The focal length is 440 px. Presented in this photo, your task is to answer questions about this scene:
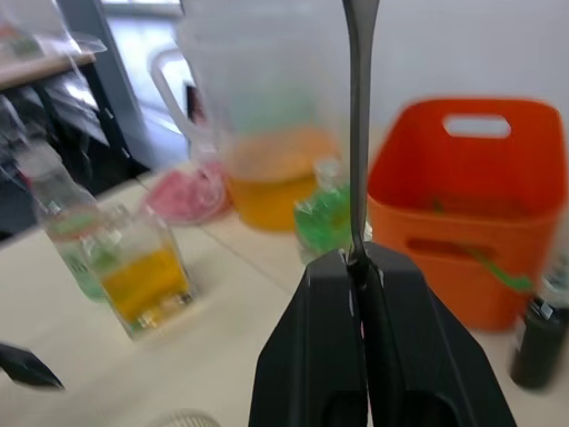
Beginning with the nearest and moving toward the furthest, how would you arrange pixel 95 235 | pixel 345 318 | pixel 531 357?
pixel 345 318
pixel 531 357
pixel 95 235

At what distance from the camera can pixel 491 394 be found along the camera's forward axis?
5.9cm

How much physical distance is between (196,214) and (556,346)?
1.613ft

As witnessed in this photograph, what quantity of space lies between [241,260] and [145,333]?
0.147 metres

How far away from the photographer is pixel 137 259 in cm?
46.4

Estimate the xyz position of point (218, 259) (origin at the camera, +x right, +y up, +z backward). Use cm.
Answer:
(-8.7, -6.1, -58.1)

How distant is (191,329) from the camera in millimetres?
487

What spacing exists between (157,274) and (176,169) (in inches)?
13.27

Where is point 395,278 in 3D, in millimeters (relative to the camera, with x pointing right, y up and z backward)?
(19, -11, -74)

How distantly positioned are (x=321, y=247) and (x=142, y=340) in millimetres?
226

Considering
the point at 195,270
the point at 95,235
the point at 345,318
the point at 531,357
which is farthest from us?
the point at 195,270

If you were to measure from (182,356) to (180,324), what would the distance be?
0.047 metres

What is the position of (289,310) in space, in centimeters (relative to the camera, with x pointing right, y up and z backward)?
(0.1, -1.7, -7.5)

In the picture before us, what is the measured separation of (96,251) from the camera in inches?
18.02

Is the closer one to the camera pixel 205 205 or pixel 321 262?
pixel 321 262

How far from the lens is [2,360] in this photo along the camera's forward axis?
0.374 metres

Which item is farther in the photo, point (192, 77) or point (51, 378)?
point (192, 77)

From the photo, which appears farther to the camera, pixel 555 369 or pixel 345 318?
pixel 555 369

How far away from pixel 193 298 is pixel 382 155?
0.276 meters

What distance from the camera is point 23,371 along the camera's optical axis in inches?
14.69

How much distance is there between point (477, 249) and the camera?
1.177ft

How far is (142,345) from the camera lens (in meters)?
0.479

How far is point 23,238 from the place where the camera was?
2.271 feet
